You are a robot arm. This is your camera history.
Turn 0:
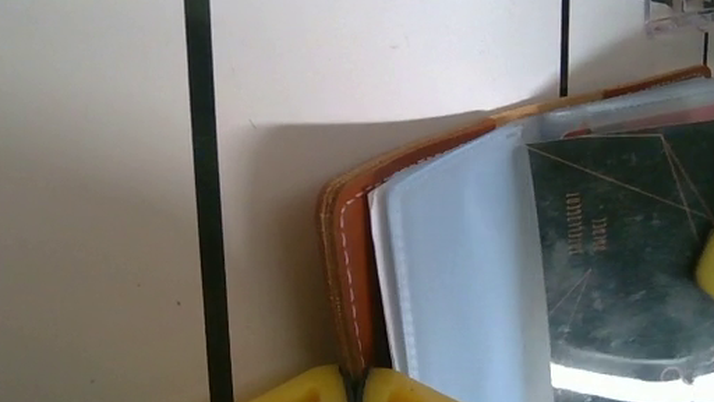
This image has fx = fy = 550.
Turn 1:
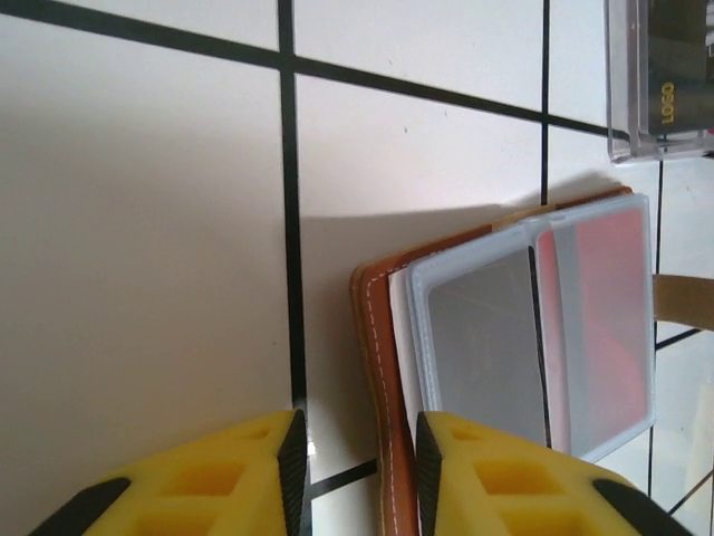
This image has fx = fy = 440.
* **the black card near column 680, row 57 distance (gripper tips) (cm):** 19.3
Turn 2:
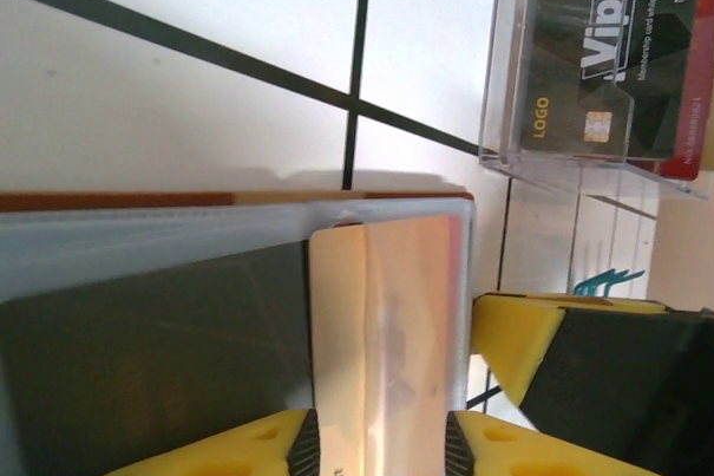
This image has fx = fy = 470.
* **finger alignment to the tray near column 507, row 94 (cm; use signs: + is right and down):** (4.8, -5.1)
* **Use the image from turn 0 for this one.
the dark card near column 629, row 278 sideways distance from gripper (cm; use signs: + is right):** 6.6
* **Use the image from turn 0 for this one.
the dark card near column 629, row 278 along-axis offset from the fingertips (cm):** 4.1
